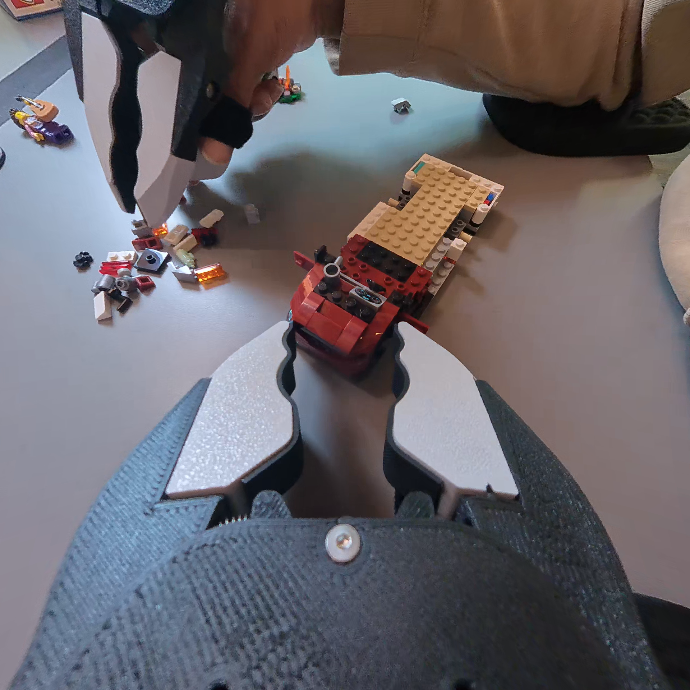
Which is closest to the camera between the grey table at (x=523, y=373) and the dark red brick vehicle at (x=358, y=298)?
the dark red brick vehicle
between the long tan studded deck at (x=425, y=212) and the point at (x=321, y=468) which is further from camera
the long tan studded deck at (x=425, y=212)
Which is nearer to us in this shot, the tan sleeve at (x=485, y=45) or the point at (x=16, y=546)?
the point at (x=16, y=546)
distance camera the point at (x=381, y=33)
19.1 cm
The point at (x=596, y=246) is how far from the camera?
21.2 cm
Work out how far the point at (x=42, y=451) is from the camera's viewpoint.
13.9 cm
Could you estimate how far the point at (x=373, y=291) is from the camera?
14.9 cm
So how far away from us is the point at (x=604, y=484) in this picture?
14.2 cm
